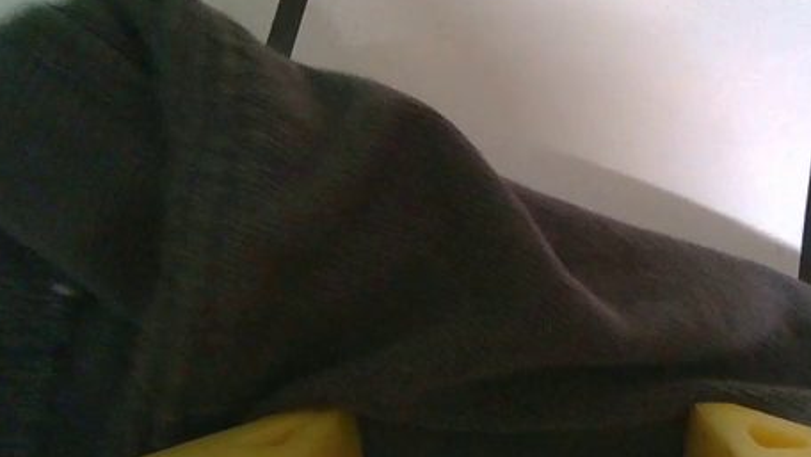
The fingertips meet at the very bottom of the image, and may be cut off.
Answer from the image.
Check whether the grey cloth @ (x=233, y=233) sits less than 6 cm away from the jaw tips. Yes
